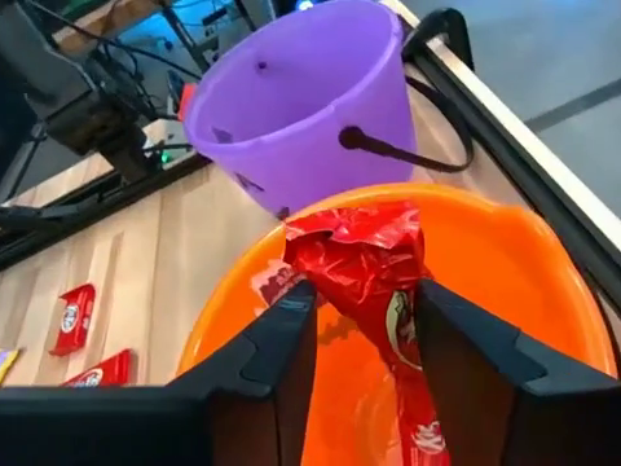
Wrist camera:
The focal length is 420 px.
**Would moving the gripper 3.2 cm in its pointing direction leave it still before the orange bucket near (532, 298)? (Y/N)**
Y.

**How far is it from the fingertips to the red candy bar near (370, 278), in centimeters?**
Roughly 0.8 cm.

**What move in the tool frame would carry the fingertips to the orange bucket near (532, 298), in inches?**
Move the gripper 2.6 in to the right, 1.1 in down and 1.9 in forward.

